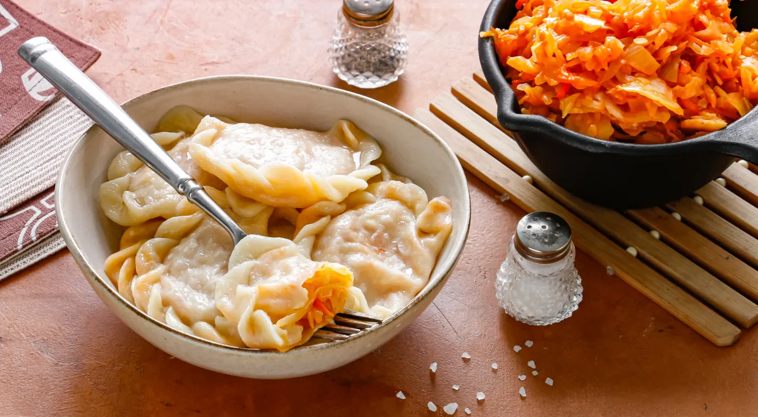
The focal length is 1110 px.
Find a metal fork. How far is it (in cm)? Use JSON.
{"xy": [151, 152], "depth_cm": 52.4}
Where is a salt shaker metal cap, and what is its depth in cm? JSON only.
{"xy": [542, 237], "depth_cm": 52.1}
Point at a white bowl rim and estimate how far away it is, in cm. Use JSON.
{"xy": [252, 350], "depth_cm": 46.5}
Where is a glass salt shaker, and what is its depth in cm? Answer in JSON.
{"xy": [539, 272], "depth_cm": 53.6}
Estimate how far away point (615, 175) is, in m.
0.545
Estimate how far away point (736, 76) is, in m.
0.548
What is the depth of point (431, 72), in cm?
68.5
